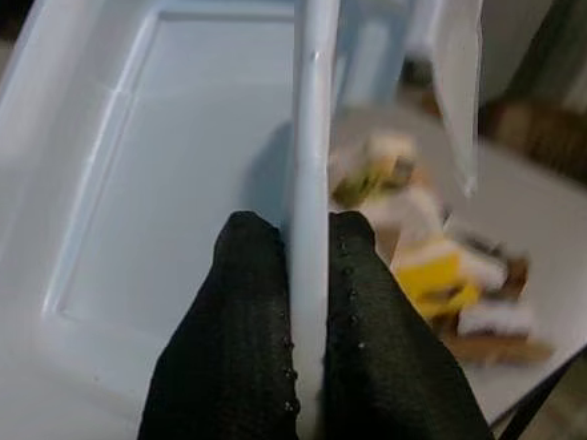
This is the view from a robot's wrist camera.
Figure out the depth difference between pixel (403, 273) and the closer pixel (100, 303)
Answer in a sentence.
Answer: With pixel (100, 303) set to zero depth, pixel (403, 273) sits at 20.6 cm.
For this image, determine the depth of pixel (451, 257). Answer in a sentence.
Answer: From where the picture was taken, pixel (451, 257) is about 36.6 cm away.
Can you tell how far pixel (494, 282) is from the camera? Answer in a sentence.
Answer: Pixel (494, 282) lies at roughly 37.5 cm from the camera.
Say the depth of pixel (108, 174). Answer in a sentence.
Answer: The camera sees pixel (108, 174) at a depth of 16.2 cm.
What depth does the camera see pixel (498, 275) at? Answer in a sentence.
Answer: Along the camera's viewing axis, pixel (498, 275) is 37.7 cm out.
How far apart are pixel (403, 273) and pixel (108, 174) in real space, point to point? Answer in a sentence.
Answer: The vector from pixel (403, 273) to pixel (108, 174) has a length of 23.8 cm.
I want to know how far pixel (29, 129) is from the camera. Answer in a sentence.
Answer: The depth of pixel (29, 129) is 15.2 cm.
